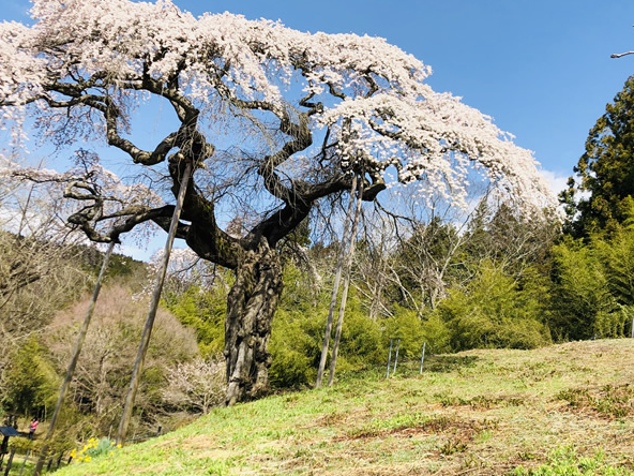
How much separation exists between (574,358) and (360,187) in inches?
286

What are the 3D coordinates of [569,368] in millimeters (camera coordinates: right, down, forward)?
(5801, 2986, 11487)

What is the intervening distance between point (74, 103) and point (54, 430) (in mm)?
12017

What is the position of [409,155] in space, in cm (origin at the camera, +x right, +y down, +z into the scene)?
(247, -219, 1330)

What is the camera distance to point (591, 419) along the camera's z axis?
19.2ft

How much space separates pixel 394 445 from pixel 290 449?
4.19 feet

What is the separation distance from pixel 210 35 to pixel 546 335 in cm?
1625

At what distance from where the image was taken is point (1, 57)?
35.1ft

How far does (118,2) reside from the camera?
11.3 m

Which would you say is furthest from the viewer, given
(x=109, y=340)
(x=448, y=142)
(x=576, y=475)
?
(x=109, y=340)

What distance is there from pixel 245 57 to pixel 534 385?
934 cm

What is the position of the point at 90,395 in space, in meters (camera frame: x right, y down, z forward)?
(-9.40, 6.51, 21.73)

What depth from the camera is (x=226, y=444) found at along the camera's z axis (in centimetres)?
706

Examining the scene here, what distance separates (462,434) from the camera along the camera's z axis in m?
5.80

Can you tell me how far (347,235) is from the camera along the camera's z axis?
12725 millimetres

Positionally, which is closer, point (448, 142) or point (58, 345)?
point (448, 142)

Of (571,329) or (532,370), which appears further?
(571,329)

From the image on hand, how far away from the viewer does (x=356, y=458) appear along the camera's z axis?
212 inches

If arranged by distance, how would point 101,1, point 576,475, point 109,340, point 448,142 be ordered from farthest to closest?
1. point 109,340
2. point 448,142
3. point 101,1
4. point 576,475

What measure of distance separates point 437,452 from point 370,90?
1108 cm

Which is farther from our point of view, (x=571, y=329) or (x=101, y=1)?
(x=571, y=329)

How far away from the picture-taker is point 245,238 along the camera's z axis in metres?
13.5

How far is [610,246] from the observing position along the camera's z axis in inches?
813
